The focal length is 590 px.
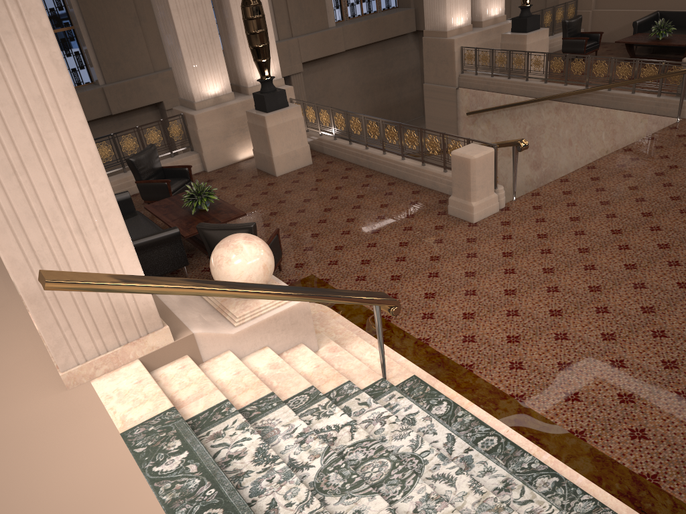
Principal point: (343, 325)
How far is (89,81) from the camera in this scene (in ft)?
50.7

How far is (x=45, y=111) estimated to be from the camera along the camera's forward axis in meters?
3.14

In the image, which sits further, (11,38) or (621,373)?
(621,373)

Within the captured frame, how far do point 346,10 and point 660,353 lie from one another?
17.5 m

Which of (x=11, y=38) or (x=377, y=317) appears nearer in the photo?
(x=11, y=38)

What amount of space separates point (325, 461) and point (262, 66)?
7438 mm

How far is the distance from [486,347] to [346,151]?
553 cm

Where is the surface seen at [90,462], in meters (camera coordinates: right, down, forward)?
(-1.38, 0.75, 3.22)

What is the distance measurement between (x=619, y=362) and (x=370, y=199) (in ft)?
14.6

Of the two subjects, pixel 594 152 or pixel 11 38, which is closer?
pixel 11 38

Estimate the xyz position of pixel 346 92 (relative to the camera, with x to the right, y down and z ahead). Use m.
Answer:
(0.12, -7.74, 19.61)

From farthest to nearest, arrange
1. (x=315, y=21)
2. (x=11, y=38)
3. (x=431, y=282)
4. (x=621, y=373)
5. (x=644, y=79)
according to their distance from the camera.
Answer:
(x=315, y=21) > (x=644, y=79) > (x=431, y=282) > (x=621, y=373) > (x=11, y=38)

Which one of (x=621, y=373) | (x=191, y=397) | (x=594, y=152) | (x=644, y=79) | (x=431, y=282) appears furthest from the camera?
(x=594, y=152)

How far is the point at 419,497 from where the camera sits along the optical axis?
3203mm

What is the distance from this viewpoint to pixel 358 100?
19969 mm

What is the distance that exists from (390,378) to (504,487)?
145 cm

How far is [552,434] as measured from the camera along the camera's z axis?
4.22m

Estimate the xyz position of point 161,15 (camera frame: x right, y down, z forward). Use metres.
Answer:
(-2.95, -5.03, 9.58)

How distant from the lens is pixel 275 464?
3208mm

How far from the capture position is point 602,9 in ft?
46.5

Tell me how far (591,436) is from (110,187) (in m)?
3.57

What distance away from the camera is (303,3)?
1724cm

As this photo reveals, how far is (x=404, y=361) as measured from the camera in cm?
513
